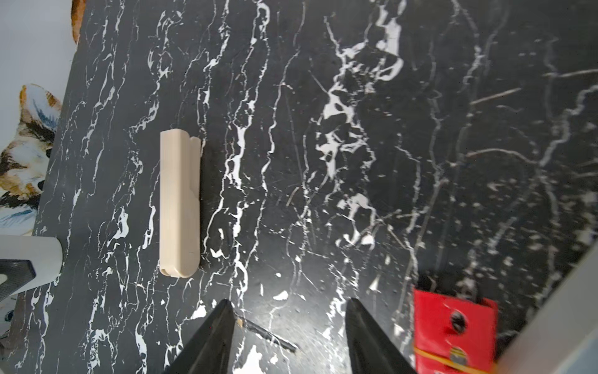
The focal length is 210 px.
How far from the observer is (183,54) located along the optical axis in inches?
10.68

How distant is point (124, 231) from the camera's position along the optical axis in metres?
0.279

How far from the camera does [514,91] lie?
0.147 metres

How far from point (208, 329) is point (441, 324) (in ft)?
0.468

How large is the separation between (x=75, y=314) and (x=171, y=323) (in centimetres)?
19.0

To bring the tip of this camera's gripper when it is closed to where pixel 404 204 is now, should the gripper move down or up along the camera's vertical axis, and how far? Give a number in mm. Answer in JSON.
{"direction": "up", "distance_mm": 39}

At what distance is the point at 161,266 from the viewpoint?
0.683 feet

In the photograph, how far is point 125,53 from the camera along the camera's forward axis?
0.316 meters

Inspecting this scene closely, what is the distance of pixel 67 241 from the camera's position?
0.325 metres

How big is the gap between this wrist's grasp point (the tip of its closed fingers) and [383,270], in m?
0.101

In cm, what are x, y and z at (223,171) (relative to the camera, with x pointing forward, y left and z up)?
(23.0, 7.4, 1.8)

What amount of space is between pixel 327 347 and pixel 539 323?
140 mm

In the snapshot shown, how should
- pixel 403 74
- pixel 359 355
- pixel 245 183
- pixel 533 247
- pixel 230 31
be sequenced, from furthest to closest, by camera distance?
pixel 230 31
pixel 245 183
pixel 403 74
pixel 533 247
pixel 359 355

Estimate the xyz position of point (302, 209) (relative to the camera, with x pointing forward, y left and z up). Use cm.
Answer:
(19.4, -1.1, -1.8)

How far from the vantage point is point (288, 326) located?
7.38 inches

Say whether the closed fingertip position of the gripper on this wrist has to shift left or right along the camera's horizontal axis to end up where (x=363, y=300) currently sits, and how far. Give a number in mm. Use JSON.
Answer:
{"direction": "right", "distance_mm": 57}

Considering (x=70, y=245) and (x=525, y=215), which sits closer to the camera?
(x=525, y=215)

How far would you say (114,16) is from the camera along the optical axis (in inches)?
13.26

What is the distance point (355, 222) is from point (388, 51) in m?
0.140

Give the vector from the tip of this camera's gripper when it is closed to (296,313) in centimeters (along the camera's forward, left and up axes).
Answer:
(9.1, -0.4, -5.3)

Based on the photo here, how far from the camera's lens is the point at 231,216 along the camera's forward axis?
22.1 centimetres

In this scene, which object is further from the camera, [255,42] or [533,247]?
[255,42]

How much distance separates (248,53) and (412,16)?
0.529 feet

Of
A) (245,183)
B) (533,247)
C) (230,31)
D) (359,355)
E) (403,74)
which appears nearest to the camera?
(359,355)

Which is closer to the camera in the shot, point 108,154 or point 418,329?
point 418,329

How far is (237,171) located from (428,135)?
0.176 metres

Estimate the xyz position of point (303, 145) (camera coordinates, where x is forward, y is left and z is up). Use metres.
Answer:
(0.200, -0.012, 0.039)
